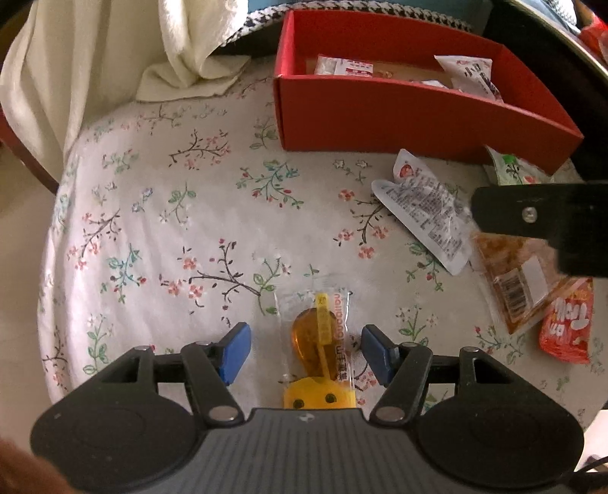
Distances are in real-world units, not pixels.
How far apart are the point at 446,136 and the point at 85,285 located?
303mm

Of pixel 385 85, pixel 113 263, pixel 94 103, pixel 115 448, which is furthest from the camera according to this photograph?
pixel 94 103

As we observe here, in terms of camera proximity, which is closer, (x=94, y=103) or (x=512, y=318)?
(x=512, y=318)

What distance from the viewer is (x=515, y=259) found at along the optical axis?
0.161 meters

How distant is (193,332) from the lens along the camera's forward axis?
16.2 centimetres

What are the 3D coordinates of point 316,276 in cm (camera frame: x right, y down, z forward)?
(0.7, 0.8, 17.6)

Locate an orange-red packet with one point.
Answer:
(566, 323)

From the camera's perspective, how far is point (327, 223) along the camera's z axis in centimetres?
19.0

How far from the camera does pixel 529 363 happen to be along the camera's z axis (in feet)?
0.506

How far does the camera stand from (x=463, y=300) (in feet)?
0.563

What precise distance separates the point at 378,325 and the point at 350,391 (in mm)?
47

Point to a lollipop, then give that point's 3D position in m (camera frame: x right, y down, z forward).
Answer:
[317, 338], at (0.006, 0.039, 0.146)

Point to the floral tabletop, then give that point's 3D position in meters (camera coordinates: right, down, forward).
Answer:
(171,228), at (-0.097, -0.025, 0.188)

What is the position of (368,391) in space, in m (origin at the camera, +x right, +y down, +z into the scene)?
(0.036, 0.073, 0.149)

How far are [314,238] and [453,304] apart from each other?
0.104m

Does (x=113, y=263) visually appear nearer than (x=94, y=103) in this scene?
Yes

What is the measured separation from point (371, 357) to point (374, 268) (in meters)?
0.069

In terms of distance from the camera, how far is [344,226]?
0.622ft

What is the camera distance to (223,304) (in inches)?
6.66

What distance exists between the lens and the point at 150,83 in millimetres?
246
